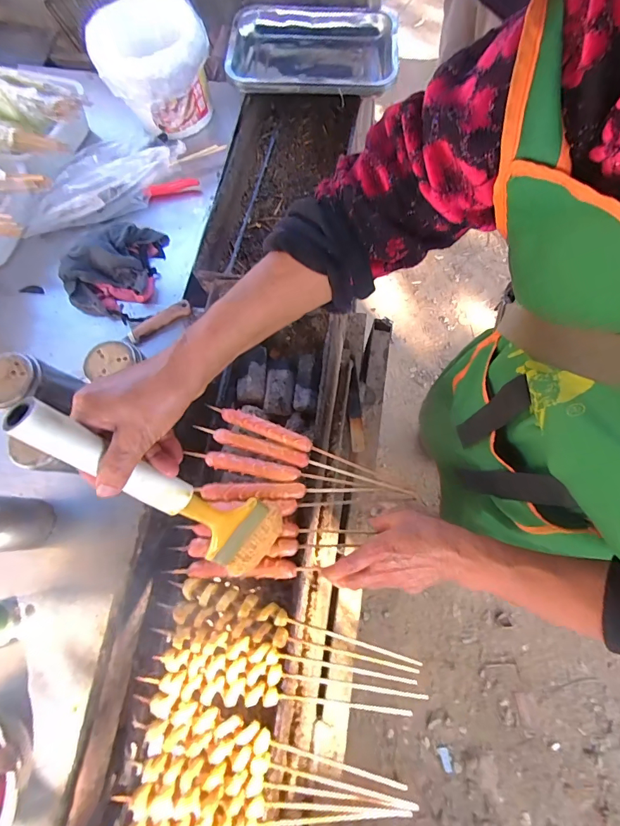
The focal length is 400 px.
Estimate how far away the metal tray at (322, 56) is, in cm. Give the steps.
Edge pixels: (225, 52), (399, 55)
Physical size ≈ 32.2 cm
Apparent size = √((399 - 225)² + (55 - 52)²) = 174 px
Distance = focal length · physical size / apparent size = 400 · 32.2 / 174 = 74.0 cm
